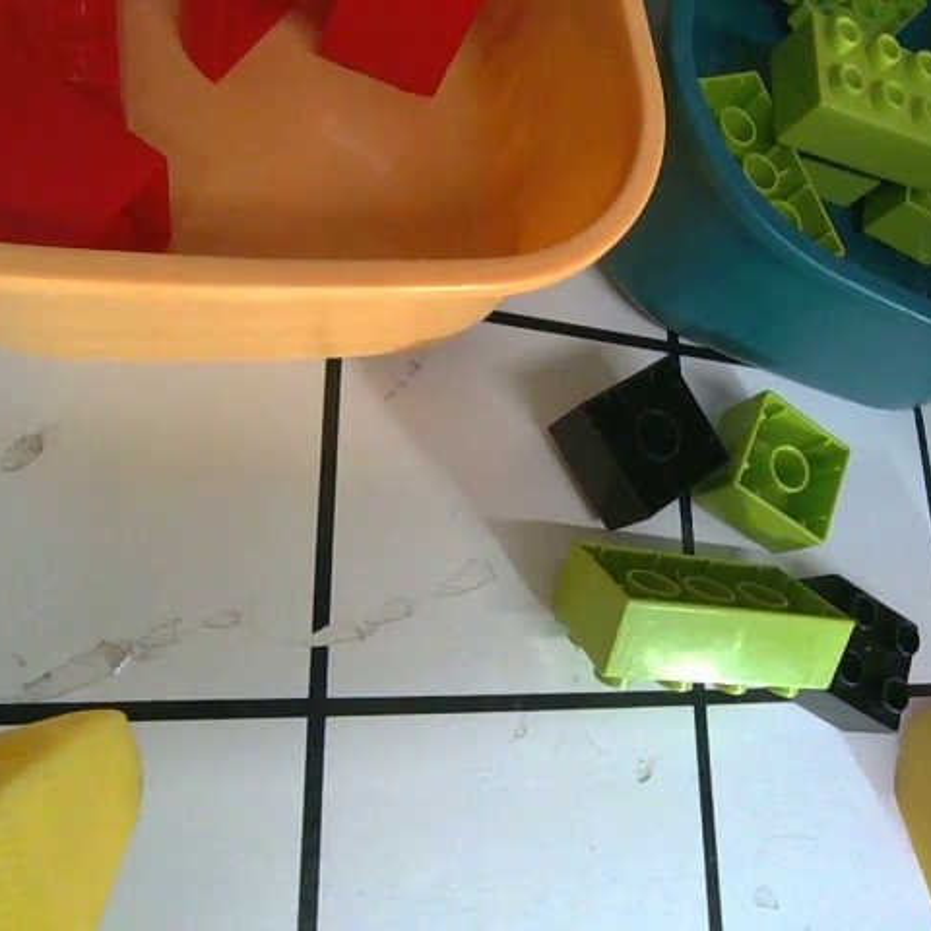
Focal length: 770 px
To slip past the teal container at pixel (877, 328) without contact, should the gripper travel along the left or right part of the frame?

left

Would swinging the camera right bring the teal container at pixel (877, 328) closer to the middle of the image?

yes

